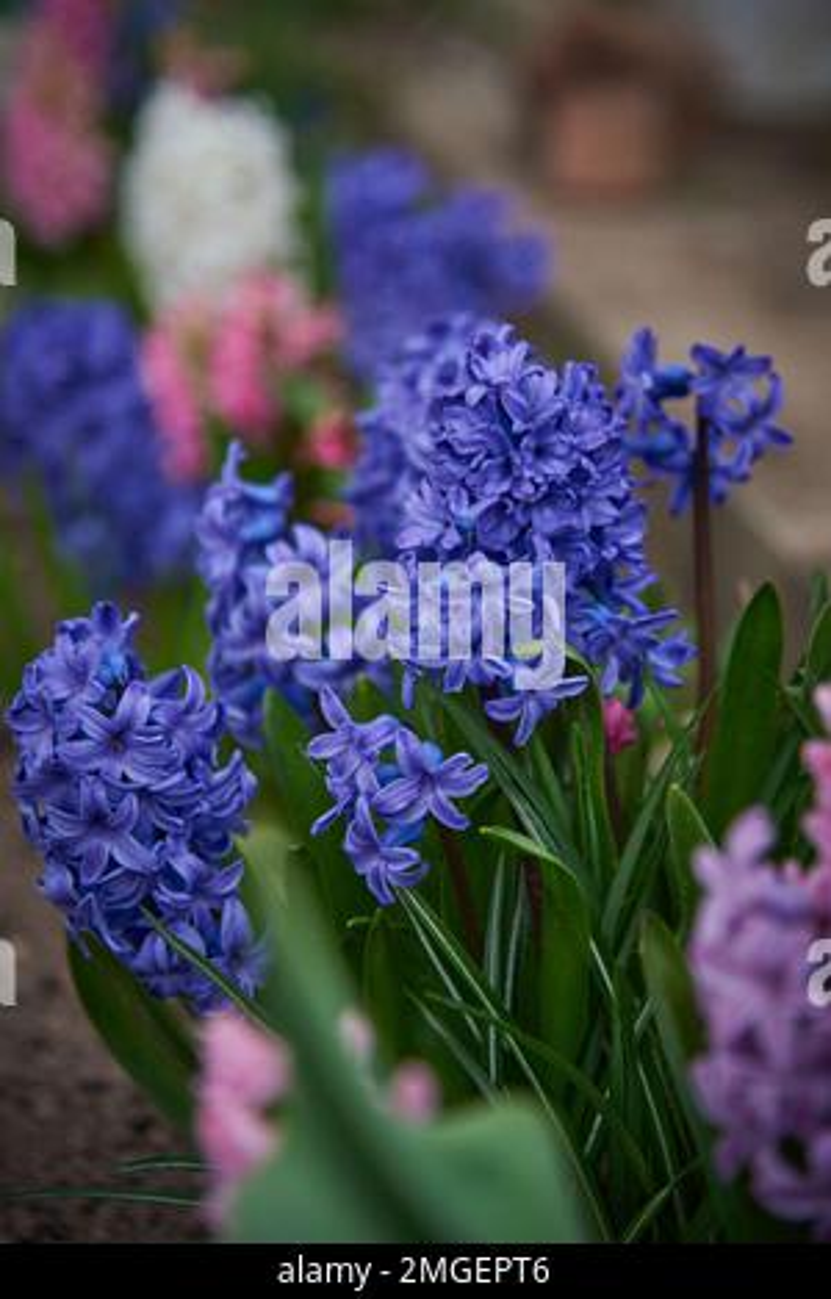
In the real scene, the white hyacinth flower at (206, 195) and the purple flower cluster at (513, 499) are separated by 0.998 meters, point to point.
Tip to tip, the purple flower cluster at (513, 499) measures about 0.126 meters.
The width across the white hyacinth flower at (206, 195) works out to 0.103 meters.
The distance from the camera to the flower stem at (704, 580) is 1.117 meters.
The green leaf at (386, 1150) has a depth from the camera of 0.741 meters.
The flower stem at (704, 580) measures 0.007 meters across.
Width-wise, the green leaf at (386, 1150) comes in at 0.053 meters.
